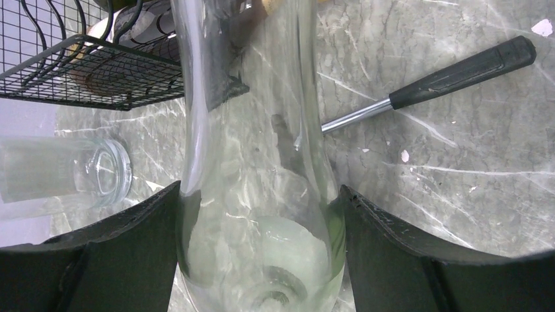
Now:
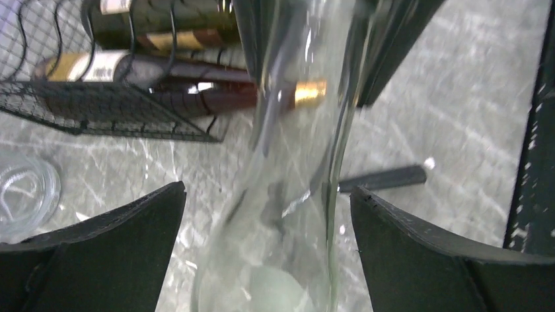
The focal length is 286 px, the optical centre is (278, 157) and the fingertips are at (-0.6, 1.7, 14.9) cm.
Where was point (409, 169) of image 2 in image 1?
[502, 49]
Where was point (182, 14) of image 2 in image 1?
out of view
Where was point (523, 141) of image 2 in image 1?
out of view
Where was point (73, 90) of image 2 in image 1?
[96, 64]
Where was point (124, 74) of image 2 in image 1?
[120, 33]
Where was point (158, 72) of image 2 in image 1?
[149, 18]
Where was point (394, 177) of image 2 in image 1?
[475, 67]
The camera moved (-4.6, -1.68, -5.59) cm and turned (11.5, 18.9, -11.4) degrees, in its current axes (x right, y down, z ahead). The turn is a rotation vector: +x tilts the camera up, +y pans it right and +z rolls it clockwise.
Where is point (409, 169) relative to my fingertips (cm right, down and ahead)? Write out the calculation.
Same point in image 1: (502, 49)
Lens distortion: small
With the camera's turn undone = (502, 49) rotated by (-11.5, -18.9, 11.4) degrees = (381, 151)
Disparity in x = 381 - 409 = -28 px
Pixels from centre = 381 - 278 = 103 px
Depth = (focal length * move right - pixels from centre * move ahead) / disparity = (286 * (-4.6) - 103 * (-5.59)) / (-28) = (-1315.6 - (-575.77)) / (-28) = -739.83 / (-28) = 26.4 cm
Right of the camera = (x - centre x) * depth / focal length = (409 - 278) * 26.4 / 286 = 12.1 cm
Down from the camera = (y - centre y) * depth / focal length = (169 - 157) * 26.4 / 286 = 1.1 cm
From the fingertips = (right, down, depth) - fingertips = (12.1, 1.1, 26.4) - (-0.6, 1.7, 14.9) = (12.7, -0.6, 11.5) cm
Is that point where the fingertips would close? no
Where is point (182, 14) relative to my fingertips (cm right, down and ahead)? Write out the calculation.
Same point in image 1: out of view, so can't triangulate
Depth: about 28.8 cm
Right of the camera: about -9.8 cm
Down from the camera: about -14.5 cm
From the fingertips = (right, down, depth) - fingertips = (-9.8, -14.5, 28.8) - (-0.6, 1.7, 14.9) = (-9.2, -16.2, 13.9) cm
Is that point where the fingertips would close? no
